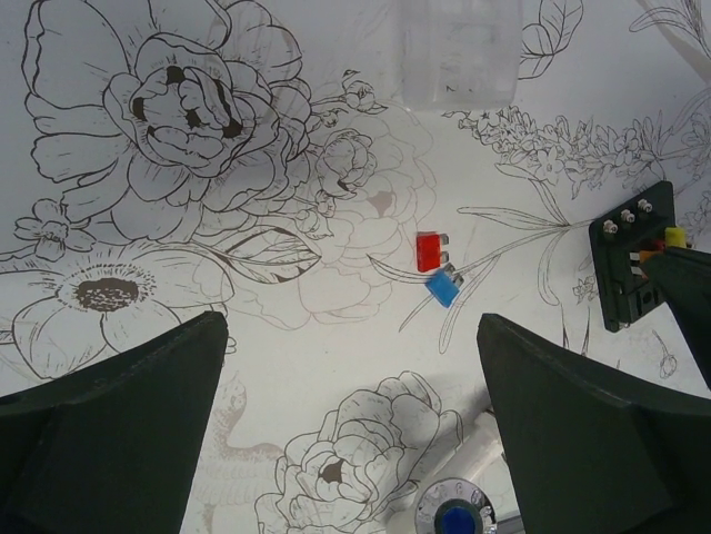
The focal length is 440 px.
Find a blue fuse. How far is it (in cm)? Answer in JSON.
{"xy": [446, 284], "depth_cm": 24.0}
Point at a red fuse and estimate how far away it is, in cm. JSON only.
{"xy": [430, 256], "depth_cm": 23.2}
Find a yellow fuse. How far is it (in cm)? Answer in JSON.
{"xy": [674, 236], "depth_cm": 26.5}
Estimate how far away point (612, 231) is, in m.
0.27
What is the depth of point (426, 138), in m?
0.22
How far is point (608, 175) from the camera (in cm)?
26.8
